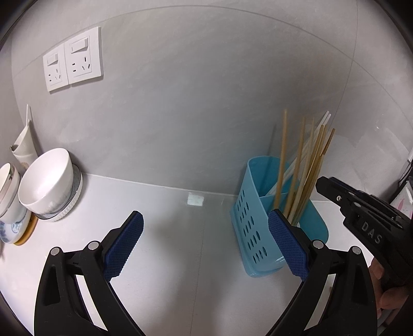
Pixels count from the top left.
10 cm: is point (180,285) farther than that from the camera? Reply YES or NO. -> YES.
20 cm: is point (192,168) farther than that from the camera? Reply YES or NO. -> YES.
19 cm: is point (95,174) farther than that from the camera? Reply YES or NO. -> YES.
10 cm: is the perforated light-blue plastic holder at (249,222) farther than that from the camera? Reply YES or NO. -> YES.
50 cm: is the white countertop at (165,207) farther than that from the camera? Reply YES or NO. -> NO.
